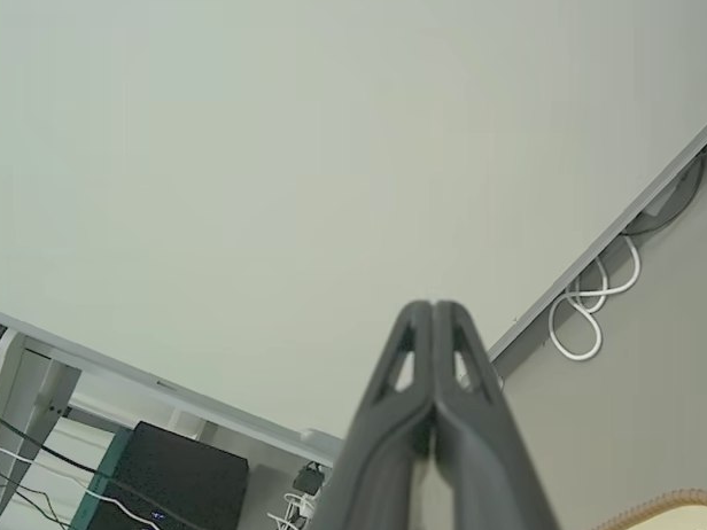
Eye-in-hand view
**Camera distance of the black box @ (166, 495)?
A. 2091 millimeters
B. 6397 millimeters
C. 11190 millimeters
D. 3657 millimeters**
A.

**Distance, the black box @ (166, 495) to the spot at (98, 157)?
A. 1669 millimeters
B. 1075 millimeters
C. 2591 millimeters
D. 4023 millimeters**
A.

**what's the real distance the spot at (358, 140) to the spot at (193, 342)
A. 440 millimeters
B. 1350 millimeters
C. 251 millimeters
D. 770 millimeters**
A.

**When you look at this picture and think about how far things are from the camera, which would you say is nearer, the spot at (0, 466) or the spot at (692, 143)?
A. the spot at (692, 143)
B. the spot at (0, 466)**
A.

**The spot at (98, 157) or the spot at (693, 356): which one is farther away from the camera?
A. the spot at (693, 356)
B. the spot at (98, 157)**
B.

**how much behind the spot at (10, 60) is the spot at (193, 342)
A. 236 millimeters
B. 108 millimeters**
A.

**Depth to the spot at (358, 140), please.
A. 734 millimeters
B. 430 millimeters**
A.

